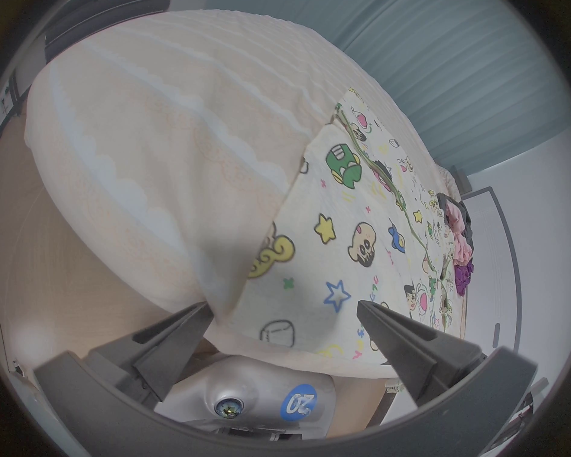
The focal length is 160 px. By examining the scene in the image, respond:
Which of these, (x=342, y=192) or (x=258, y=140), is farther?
(x=342, y=192)

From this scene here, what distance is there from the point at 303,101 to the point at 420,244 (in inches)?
11.35

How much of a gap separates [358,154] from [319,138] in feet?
0.18

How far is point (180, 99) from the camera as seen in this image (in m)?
0.09

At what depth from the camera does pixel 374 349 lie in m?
0.12

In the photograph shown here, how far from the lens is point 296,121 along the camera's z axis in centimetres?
14.5

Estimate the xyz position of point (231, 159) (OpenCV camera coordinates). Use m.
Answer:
(-0.037, -0.046, 0.097)

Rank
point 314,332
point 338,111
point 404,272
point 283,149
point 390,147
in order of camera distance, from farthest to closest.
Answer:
point 390,147, point 338,111, point 404,272, point 283,149, point 314,332

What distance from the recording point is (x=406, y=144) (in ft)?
1.40

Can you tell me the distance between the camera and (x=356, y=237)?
0.13m

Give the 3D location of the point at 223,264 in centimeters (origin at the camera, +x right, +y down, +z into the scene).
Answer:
(-3.4, 2.0, 8.2)

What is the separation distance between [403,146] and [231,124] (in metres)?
0.54

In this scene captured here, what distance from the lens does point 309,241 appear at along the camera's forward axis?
103mm

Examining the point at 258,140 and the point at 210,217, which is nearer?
the point at 210,217

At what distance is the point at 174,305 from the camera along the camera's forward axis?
0.248 ft

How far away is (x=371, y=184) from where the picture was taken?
16.4cm

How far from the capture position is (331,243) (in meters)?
0.11

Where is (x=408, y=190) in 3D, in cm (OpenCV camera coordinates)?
(24.9, -7.5, 26.3)

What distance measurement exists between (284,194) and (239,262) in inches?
2.17

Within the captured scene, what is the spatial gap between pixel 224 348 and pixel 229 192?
3.95 inches

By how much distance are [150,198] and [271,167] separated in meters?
0.08

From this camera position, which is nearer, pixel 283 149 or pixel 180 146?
pixel 180 146

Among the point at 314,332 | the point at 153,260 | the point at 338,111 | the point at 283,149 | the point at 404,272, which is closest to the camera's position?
the point at 153,260
